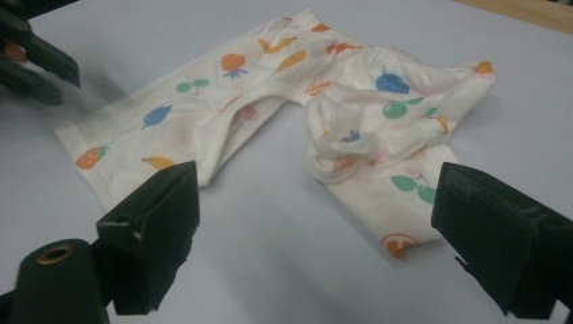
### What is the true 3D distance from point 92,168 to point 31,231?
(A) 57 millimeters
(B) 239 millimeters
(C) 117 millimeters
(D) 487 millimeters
(A) 57 millimeters

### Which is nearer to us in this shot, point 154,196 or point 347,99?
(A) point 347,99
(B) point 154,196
(B) point 154,196

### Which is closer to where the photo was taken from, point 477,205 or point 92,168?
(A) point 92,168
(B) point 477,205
(B) point 477,205

